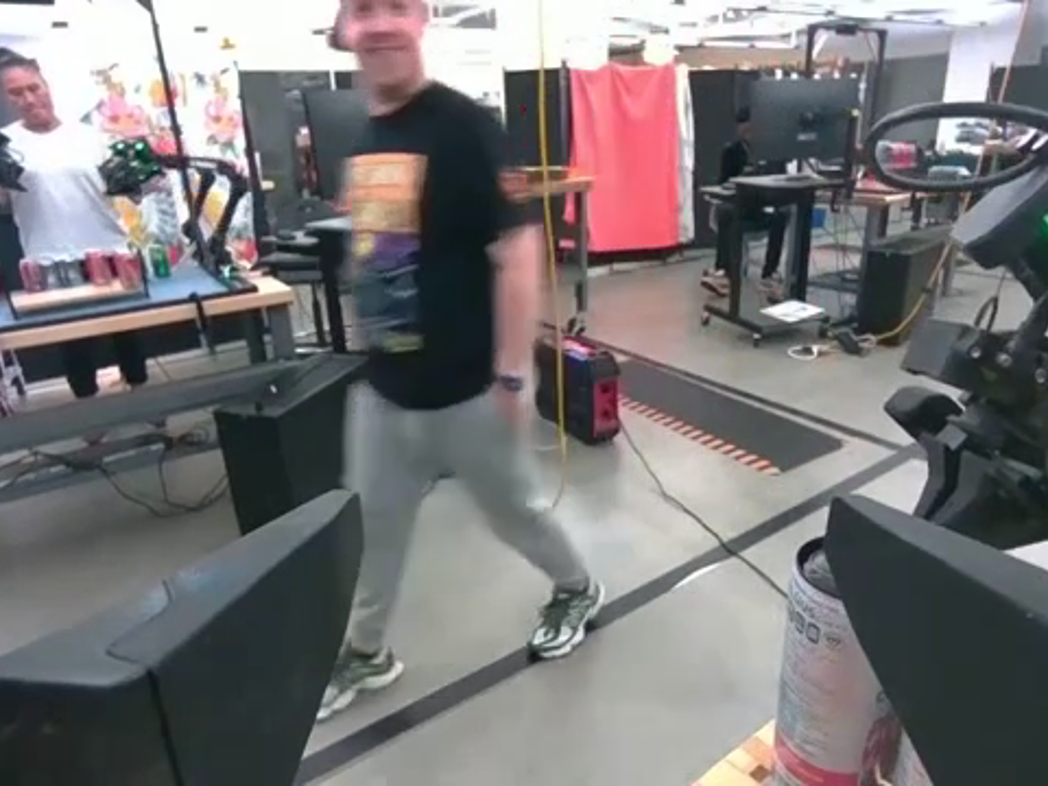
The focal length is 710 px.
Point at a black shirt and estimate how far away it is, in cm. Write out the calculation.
Pixel: (431, 208)
Edge pixels: (430, 86), (440, 407)
Size in pixels = √((440 - 430)² + (407 - 86)²) = 321 px
Physical size ≈ 58.6 cm
Distance = focal length × physical size / size in pixels = 710 × 58.6 / 321 = 129.6 cm
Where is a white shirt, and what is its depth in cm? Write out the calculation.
Pixel: (62, 208)
Edge pixels: (52, 131), (76, 258)
Size in pixels = √((76 - 52)² + (258 - 131)²) = 129 px
Physical size ≈ 44.2 cm
Distance = focal length × physical size / size in pixels = 710 × 44.2 / 129 = 243.3 cm
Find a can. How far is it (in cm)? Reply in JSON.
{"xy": [839, 728], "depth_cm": 34.8}
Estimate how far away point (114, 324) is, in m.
2.27
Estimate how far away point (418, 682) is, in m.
1.88
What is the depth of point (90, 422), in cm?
236.9
